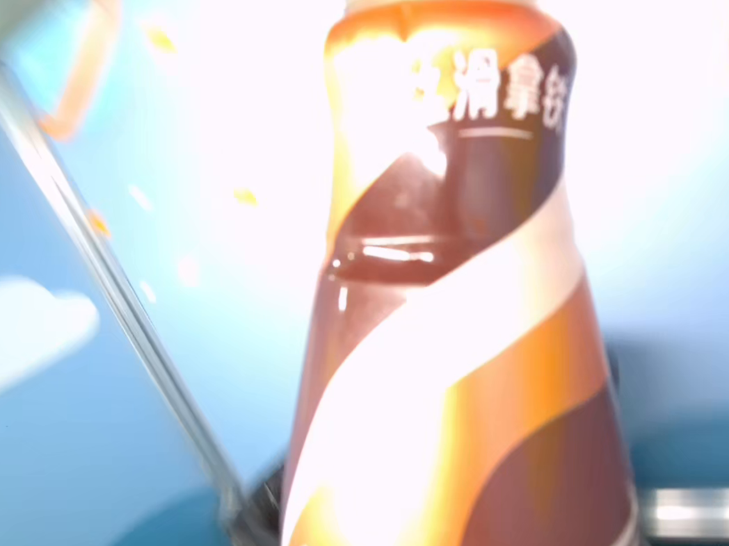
how far away is the surface at (176, 202) from the camera in this shot
A. 11.0 inches
B. 18.7 inches
C. 31.7 inches
C.
I need to know: is the surface at (712, 358) nearer the camera than the surface at (183, 121) is?
A. No
B. Yes
B.
For my depth test, please say which of the surface at (137, 23) and the surface at (468, 154) is the farther object.
A. the surface at (137, 23)
B. the surface at (468, 154)
A.
